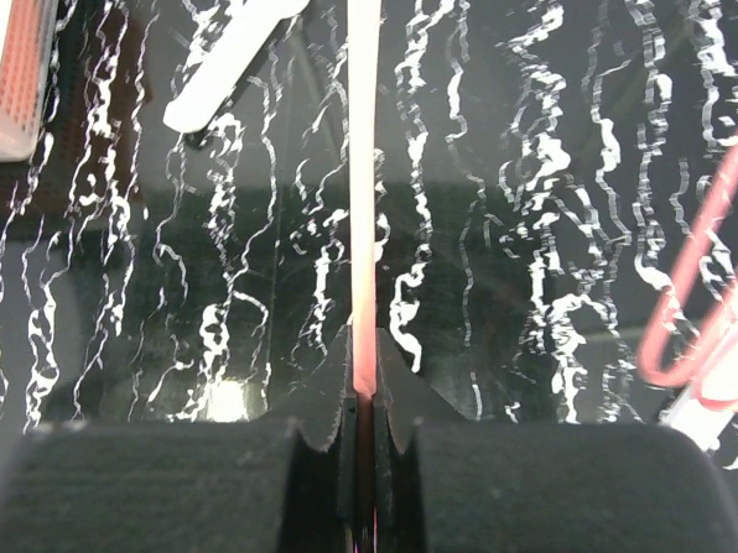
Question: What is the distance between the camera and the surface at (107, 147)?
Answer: 47.8 centimeters

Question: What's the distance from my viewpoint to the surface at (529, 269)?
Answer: 42.5 centimeters

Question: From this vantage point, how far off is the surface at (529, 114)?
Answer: 45.7 centimeters

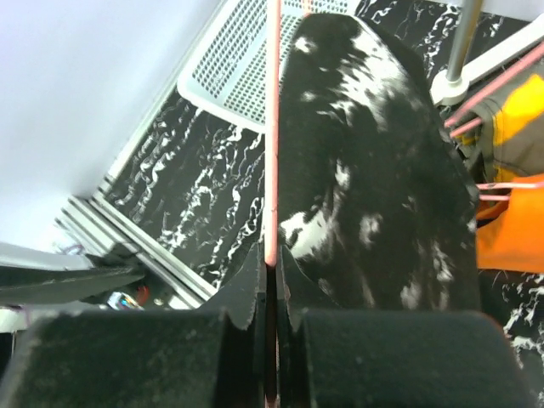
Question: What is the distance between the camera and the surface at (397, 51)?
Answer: 22.0 centimeters

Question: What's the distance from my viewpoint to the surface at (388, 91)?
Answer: 21.1 centimeters

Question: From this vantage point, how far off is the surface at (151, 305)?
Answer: 67.8 centimeters

